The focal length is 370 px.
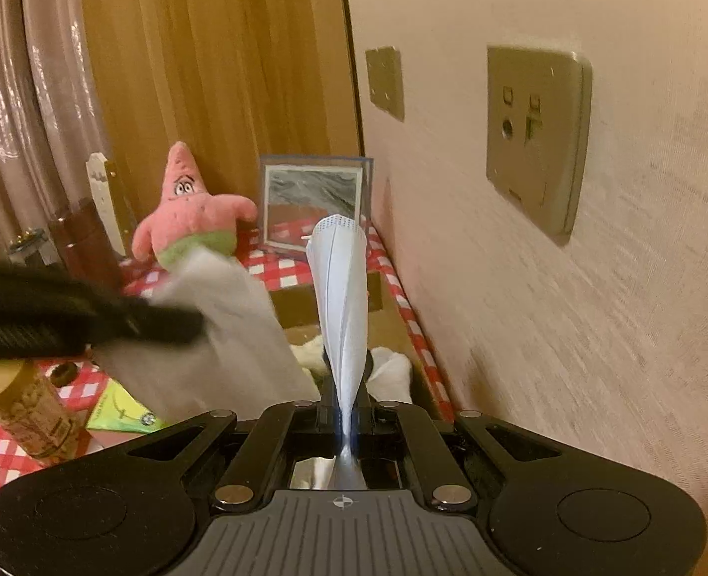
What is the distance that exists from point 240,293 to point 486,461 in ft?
0.52

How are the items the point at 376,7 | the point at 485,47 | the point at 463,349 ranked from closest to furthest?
the point at 485,47 → the point at 463,349 → the point at 376,7

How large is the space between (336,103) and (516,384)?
632 millimetres

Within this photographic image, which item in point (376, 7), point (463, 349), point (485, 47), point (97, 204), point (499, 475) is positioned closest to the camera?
point (499, 475)

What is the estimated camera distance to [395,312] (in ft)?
1.47

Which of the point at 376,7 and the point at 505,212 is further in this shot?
the point at 376,7

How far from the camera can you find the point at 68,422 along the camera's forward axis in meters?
0.36

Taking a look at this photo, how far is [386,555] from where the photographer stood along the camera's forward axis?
45 millimetres

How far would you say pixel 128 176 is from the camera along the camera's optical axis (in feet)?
2.19

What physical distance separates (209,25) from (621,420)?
2.595 feet

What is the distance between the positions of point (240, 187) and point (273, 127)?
0.484 ft

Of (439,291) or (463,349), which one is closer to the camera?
(463,349)

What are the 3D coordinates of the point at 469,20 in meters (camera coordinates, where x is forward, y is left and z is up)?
(0.195, -0.079, 0.182)

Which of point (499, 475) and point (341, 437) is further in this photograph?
point (341, 437)

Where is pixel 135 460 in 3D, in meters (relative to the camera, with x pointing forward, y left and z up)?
(0.064, 0.047, -0.037)

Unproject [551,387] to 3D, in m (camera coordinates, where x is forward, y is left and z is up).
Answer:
(0.196, -0.119, -0.059)

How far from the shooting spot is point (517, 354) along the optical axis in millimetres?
237

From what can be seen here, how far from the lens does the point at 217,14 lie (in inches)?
20.60

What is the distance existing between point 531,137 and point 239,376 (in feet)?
0.67

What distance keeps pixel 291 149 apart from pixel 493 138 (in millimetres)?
578

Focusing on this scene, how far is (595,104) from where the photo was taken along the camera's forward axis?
11.9 centimetres

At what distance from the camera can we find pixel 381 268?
0.62 meters

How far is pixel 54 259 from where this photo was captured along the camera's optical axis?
0.64 m
